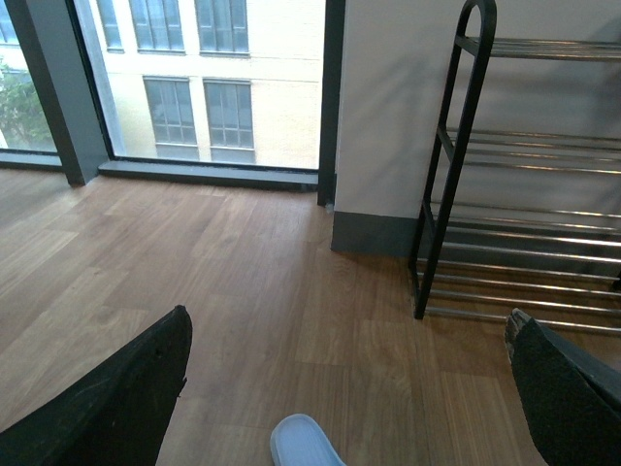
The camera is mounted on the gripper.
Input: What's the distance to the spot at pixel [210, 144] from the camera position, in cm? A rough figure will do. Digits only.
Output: 154
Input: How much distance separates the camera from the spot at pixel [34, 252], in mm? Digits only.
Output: 1015
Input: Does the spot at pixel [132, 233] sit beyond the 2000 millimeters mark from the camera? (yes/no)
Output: No
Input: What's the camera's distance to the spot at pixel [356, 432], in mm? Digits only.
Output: 606
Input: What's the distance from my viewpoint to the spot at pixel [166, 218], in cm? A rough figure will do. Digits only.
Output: 118
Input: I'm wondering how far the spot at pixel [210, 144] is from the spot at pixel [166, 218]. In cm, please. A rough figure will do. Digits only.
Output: 49
